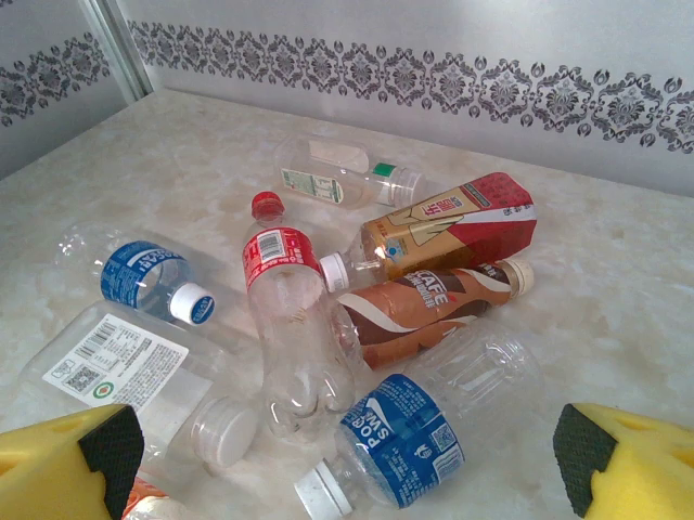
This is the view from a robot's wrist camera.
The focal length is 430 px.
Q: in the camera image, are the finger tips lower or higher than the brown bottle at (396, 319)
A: In the camera image, the finger tips appear lower than the brown bottle at (396, 319).
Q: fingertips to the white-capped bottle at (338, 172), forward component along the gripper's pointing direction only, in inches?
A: 14.4 inches in the pointing direction.
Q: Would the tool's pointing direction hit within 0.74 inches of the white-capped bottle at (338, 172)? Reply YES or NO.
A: NO
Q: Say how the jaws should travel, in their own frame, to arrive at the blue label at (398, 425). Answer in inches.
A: The fingertips will meet the blue label at (398, 425) after a gripper-frame move of 1.1 inches right, 4.3 inches down and 4.1 inches forward.
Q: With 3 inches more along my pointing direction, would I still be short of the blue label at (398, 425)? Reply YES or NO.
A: YES
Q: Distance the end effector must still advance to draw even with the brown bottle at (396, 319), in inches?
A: 6.9 inches or so.
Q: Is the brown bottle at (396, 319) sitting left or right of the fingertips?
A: Right, as far as I can tell.
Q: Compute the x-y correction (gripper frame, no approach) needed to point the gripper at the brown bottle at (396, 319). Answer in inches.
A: To line the gripper up with the brown bottle at (396, 319) in its own frame, it should move 1.3 inches right and 3.4 inches down.
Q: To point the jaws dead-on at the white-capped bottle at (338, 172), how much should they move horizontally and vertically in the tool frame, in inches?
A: It's 0.3 inches left and 1.3 inches down in the gripper's frame.
